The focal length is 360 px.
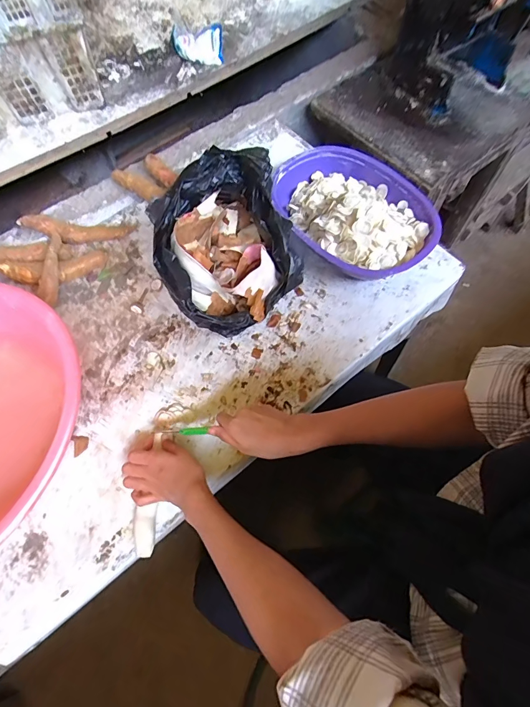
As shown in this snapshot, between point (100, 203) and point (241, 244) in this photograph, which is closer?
point (241, 244)

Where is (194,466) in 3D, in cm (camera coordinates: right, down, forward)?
(-8.9, 14.3, 46.3)

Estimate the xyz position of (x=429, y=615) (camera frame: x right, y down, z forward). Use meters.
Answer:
(0.171, 0.271, 0.378)

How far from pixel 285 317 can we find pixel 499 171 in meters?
0.72

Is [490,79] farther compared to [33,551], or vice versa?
[490,79]

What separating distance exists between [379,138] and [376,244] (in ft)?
1.09

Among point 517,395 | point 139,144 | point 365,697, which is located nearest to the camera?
point 365,697

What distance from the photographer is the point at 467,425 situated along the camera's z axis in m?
0.36

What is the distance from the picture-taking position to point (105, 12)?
97.8 centimetres

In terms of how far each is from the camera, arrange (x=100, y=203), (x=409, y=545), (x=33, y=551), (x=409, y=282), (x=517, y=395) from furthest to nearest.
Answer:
(x=100, y=203) → (x=409, y=282) → (x=33, y=551) → (x=409, y=545) → (x=517, y=395)

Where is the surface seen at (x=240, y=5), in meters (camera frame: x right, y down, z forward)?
(-0.065, -0.920, 0.963)

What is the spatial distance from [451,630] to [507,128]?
0.88m

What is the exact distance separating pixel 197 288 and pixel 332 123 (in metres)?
0.51

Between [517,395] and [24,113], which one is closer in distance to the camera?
[517,395]

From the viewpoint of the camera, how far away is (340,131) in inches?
31.31

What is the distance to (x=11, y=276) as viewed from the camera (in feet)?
2.13

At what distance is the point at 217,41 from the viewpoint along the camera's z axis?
0.82 meters

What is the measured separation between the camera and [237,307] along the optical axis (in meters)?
0.60

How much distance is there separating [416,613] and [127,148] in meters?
1.92

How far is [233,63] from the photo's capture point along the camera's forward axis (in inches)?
33.79

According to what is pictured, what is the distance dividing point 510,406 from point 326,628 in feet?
0.76

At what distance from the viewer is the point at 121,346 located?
61.4 cm

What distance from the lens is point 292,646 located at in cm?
27.8
